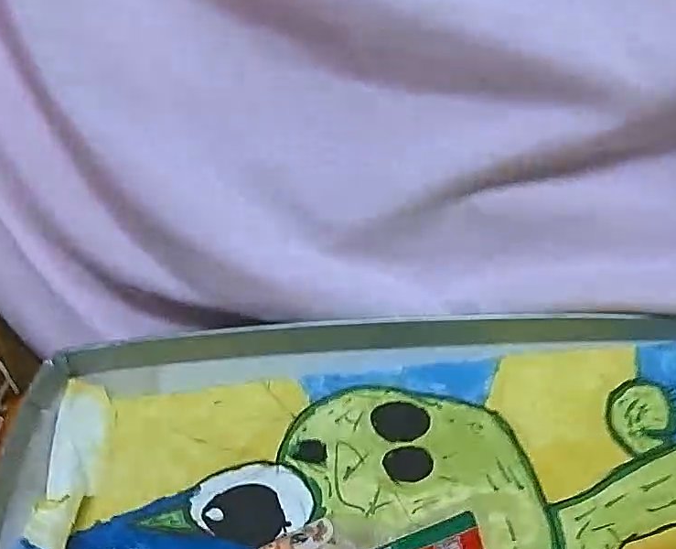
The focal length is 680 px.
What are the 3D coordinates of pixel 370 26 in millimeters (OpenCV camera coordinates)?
(11, -108, 284)

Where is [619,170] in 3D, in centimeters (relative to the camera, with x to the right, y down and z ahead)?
(12.8, -5.3, 30.1)

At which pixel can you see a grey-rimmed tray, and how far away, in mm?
(418,335), 304 mm

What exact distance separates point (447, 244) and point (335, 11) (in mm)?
117

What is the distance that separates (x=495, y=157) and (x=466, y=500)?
146 millimetres

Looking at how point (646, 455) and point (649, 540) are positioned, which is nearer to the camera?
point (649, 540)

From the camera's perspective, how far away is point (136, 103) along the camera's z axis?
0.964ft

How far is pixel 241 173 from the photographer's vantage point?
301mm

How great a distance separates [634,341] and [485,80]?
0.14 m

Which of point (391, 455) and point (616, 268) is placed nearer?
point (391, 455)

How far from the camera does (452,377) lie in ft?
0.99

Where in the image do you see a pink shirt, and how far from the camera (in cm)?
(345, 83), 29.6 cm

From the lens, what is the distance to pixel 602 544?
23.0 cm

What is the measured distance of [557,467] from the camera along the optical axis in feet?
0.86

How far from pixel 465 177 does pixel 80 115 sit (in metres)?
0.17

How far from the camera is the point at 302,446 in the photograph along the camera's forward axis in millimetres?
282

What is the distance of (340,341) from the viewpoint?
0.31 metres

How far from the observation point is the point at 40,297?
0.31 metres

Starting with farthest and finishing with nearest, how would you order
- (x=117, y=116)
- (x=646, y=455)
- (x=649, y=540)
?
1. (x=117, y=116)
2. (x=646, y=455)
3. (x=649, y=540)
